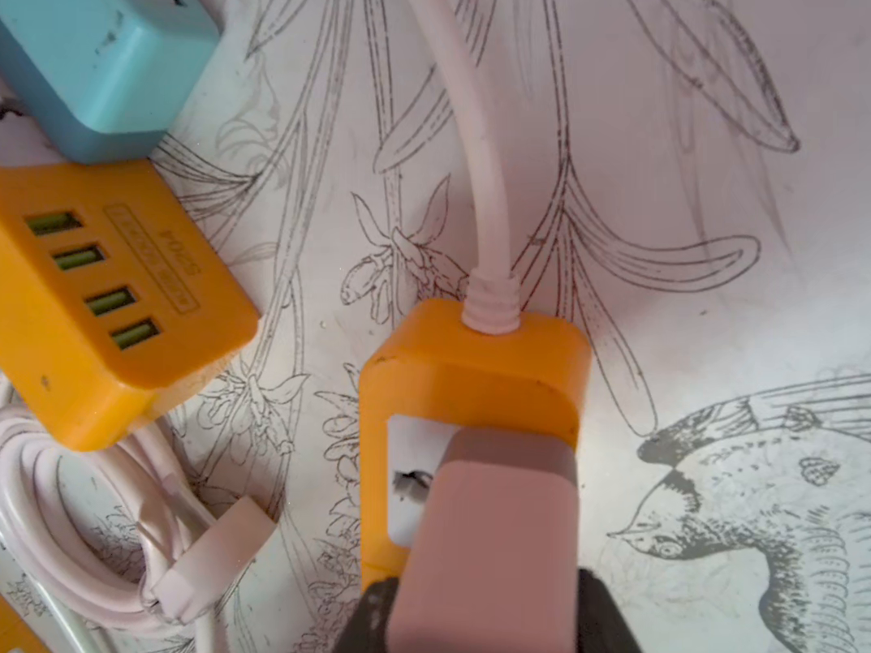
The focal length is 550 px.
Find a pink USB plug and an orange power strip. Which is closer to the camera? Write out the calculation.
Pink USB plug: at (481, 628), depth ≈ 7.3 cm
Orange power strip: at (65, 253), depth ≈ 13.2 cm
Compare the depths: 7.3 < 13.2
Answer: pink USB plug
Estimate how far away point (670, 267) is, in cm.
12.6
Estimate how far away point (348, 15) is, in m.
0.133
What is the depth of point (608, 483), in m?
0.147
